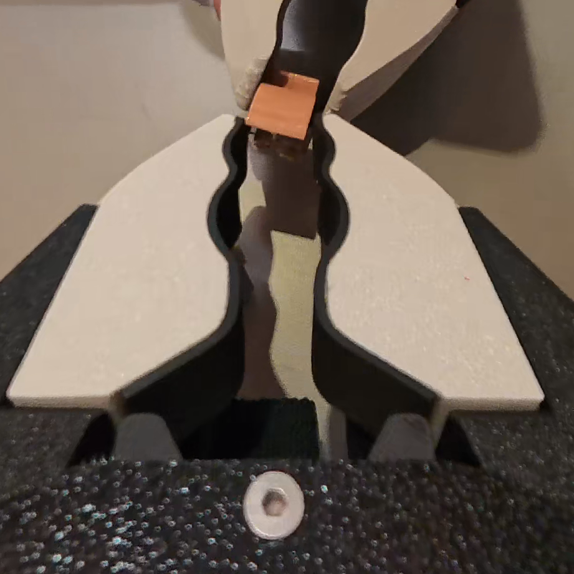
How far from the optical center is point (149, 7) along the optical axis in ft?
0.64

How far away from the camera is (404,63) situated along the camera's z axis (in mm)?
136

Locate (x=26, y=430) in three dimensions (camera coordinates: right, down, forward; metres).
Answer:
(-0.031, 0.015, 0.065)

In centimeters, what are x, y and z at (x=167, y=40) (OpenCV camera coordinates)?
(-5.0, -10.4, 19.2)

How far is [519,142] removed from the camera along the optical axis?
0.18 meters

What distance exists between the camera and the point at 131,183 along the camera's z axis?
97mm

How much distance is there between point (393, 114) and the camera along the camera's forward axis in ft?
0.61

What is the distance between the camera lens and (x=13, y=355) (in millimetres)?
71

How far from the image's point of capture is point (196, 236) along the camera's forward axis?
0.09 metres

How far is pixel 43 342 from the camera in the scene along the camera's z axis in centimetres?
7.2

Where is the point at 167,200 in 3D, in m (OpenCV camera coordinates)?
(-0.022, -0.017, 0.093)

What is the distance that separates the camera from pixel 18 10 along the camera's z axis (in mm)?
195
